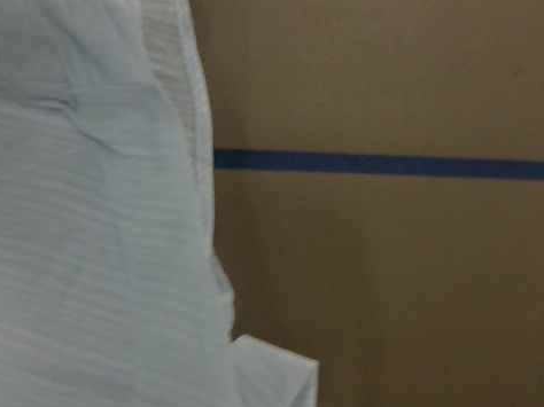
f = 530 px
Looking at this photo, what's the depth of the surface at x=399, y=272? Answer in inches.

9.9 in

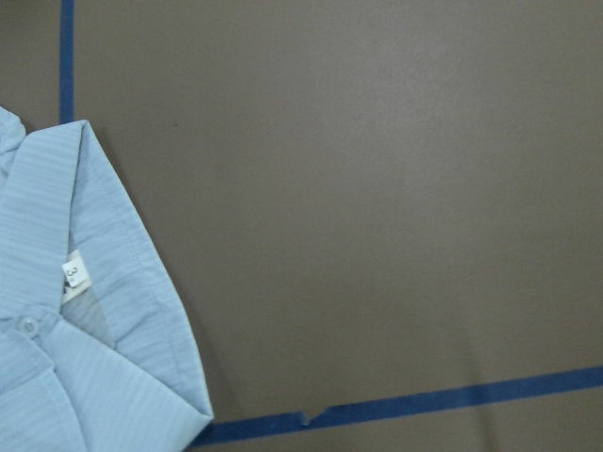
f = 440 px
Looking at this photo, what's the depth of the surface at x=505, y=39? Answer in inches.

10.9 in

